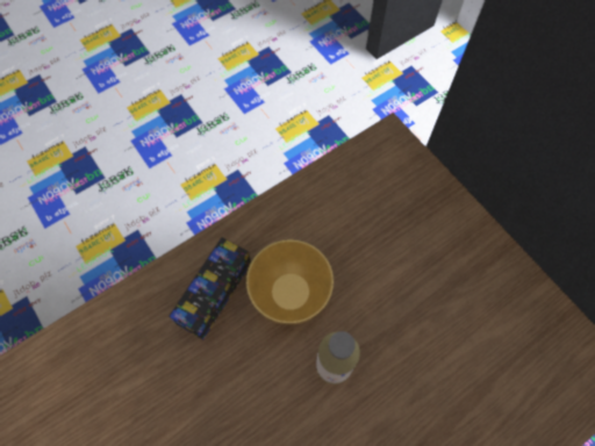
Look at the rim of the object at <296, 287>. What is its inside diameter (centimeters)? 12
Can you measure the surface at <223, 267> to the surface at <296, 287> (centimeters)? 12
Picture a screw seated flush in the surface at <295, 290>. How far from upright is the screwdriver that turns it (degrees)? 0
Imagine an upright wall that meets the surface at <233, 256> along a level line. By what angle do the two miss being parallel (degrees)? 90
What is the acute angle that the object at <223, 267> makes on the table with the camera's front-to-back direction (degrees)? 30
